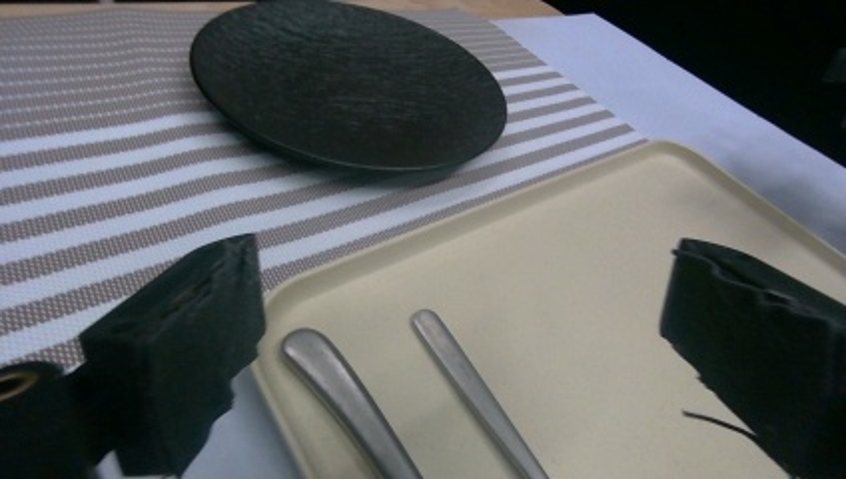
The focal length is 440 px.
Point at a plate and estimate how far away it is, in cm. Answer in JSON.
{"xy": [342, 84], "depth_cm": 30.3}
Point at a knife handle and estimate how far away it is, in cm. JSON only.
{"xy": [318, 364], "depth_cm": 16.9}
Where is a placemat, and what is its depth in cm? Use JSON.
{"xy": [136, 182], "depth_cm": 21.4}
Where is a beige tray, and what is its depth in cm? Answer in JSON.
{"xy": [539, 272], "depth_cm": 23.8}
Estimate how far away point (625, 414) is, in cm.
19.4
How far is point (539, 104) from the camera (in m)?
0.377
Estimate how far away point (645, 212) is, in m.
0.304
